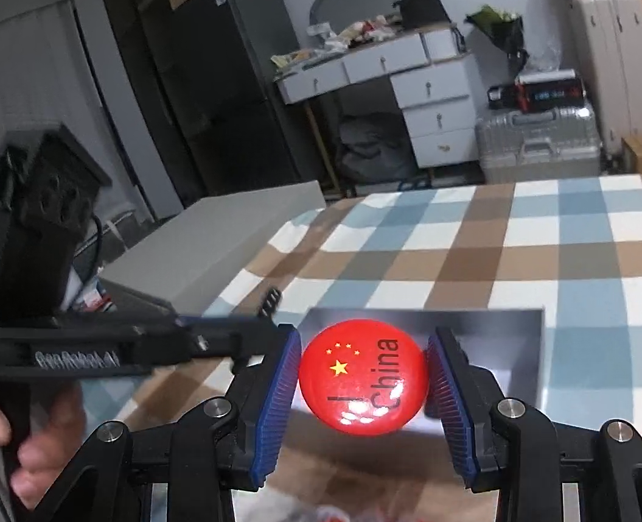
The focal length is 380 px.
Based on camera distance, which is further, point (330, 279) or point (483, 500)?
point (330, 279)

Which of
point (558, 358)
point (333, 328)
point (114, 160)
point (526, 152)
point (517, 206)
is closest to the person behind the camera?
point (333, 328)

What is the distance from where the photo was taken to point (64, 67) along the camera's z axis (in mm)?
2438

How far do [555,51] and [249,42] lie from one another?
4.929 ft

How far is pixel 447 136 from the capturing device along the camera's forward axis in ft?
5.04

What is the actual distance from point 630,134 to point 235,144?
2.09 meters

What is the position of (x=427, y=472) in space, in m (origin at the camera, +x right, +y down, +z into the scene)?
(0.063, 0.135, 0.204)

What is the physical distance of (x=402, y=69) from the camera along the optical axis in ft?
4.70

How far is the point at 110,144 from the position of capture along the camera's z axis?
2.85m

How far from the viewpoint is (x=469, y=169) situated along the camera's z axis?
1.59 m

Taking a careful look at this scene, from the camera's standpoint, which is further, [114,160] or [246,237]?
[114,160]

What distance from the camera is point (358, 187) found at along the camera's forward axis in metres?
2.03

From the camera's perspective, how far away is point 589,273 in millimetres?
282

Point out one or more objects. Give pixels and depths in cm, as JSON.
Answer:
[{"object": "checked tablecloth", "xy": [630, 302], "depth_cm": 23.2}, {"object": "open grey box", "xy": [513, 344], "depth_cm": 22.5}, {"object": "round red badge", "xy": [362, 379], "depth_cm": 11.3}]

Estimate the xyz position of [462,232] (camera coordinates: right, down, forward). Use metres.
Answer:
(0.171, -0.034, 0.433)

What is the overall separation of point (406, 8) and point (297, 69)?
628mm

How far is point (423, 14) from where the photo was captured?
4.301ft

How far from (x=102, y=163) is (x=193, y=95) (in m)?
1.39
